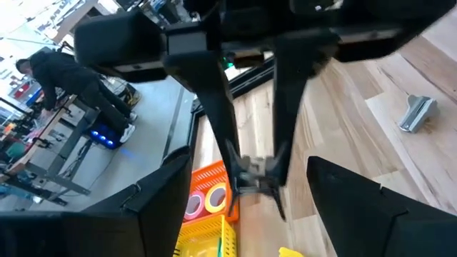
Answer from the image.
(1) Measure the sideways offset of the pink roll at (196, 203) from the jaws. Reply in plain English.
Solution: That's 8.1 cm to the left.
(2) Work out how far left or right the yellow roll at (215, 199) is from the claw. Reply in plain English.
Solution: For the yellow roll at (215, 199): 4.0 cm to the left.
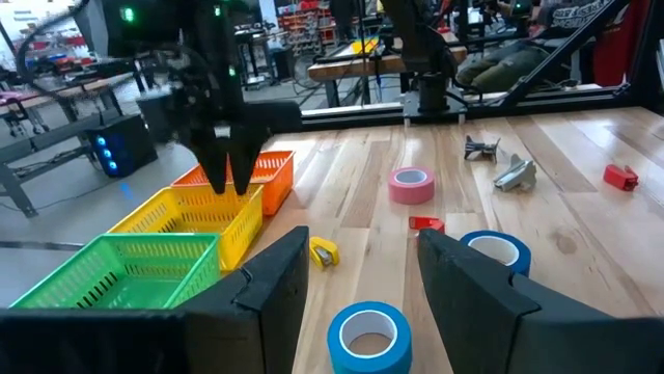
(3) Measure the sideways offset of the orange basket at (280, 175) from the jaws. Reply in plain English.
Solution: That's 8.7 cm to the left.
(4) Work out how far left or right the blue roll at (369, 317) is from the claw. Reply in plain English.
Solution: For the blue roll at (369, 317): 1.7 cm to the right.
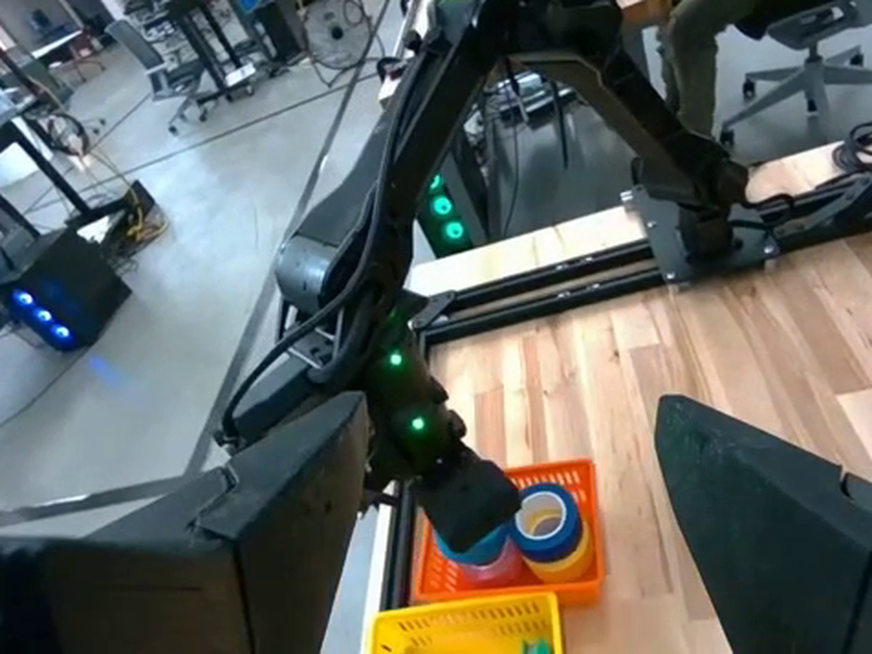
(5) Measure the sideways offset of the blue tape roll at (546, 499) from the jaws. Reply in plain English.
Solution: That's 5.8 cm to the right.
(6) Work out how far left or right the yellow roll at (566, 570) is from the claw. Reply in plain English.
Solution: For the yellow roll at (566, 570): 7.1 cm to the right.
